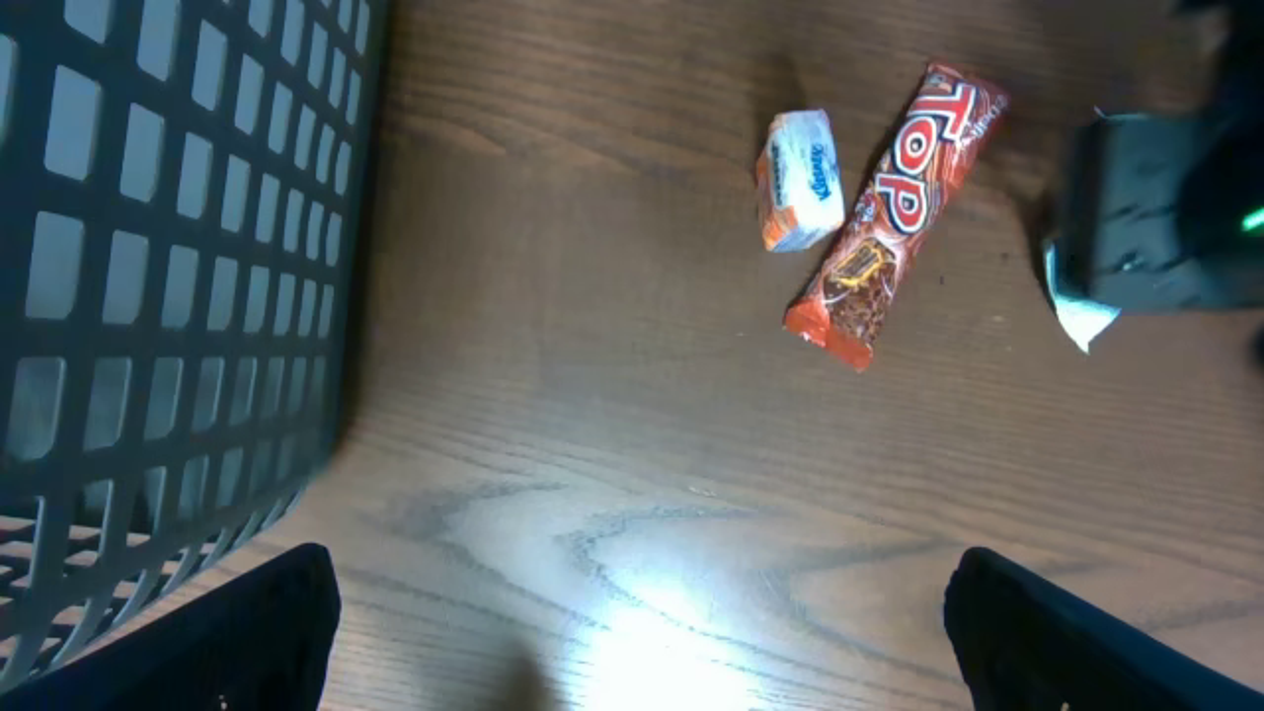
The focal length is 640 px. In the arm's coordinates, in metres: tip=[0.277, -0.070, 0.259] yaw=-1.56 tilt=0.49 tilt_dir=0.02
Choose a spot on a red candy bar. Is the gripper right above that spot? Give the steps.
Red candy bar: at (836, 315)
Where the gripper would land: (639, 435)
Offset right in the picture ≈ 0.104 m
Offset up in the picture ≈ 0.067 m
Picture right, in the arm's axes = (cos(yaw), sin(yaw)) = (cos(-1.56), sin(-1.56)) = (0.011, -1.000)
Picture up, in the arm's axes = (-sin(yaw), cos(yaw)) = (1.000, 0.011)
Move = offset right · picture right + offset up · picture up = 0.104 · (0.011, -1.000) + 0.067 · (1.000, 0.011) = (0.068, -0.103) m
New position = tip + move = (0.277, -0.070) + (0.068, -0.103) = (0.345, -0.173) m
Distance to move = √(0.068² + (-0.103)²) = 0.123 m
Lined up (within 0.02 m)? 0.123 ≥ 0.02, so no
